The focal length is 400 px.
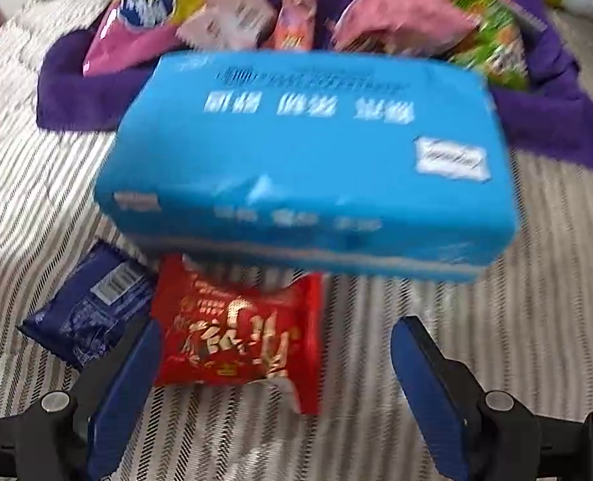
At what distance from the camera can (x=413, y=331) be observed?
104 mm

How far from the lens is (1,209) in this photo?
0.20 metres

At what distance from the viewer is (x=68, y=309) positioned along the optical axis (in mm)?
147

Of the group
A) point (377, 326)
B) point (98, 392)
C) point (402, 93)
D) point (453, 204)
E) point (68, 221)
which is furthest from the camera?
point (68, 221)

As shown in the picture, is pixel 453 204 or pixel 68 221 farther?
pixel 68 221

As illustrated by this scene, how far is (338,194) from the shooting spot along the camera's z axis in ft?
0.41

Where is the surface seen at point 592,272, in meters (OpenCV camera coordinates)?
(0.156, 0.019, 0.166)

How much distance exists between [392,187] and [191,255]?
95mm

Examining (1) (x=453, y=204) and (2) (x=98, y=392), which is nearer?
(2) (x=98, y=392)

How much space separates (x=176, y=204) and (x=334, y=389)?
0.09 meters

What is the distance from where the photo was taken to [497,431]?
6.8 centimetres

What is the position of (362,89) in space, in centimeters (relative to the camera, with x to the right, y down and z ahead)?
(2.6, -5.8, 14.4)

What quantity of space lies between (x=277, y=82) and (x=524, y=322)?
151 millimetres

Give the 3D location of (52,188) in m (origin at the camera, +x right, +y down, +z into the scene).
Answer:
(-0.149, -0.030, 0.208)

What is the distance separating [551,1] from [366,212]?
0.36 meters

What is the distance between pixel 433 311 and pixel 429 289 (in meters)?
0.01

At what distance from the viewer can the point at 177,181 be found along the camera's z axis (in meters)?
0.13

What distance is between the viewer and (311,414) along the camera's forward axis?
0.14 m

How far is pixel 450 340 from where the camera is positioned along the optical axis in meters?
0.16

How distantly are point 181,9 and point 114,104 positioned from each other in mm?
74

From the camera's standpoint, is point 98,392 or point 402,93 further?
point 402,93

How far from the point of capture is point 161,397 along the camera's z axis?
5.95 inches

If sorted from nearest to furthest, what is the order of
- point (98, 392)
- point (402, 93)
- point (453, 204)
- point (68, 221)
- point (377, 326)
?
1. point (98, 392)
2. point (453, 204)
3. point (402, 93)
4. point (377, 326)
5. point (68, 221)
